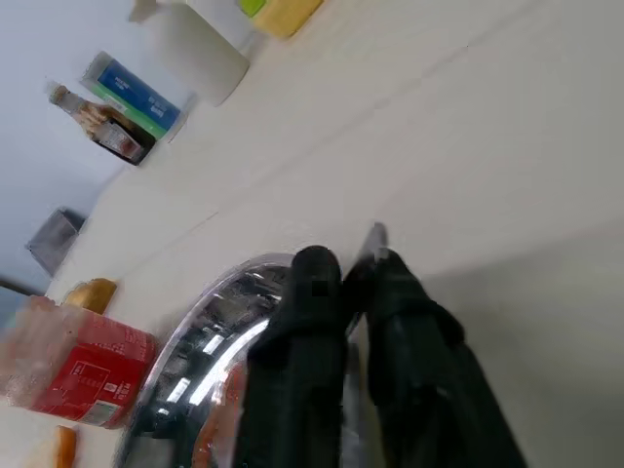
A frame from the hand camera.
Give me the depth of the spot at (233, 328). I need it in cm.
19.2 cm

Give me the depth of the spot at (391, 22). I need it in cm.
25.5 cm

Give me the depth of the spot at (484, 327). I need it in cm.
10.5 cm

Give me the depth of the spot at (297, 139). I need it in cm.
26.7 cm

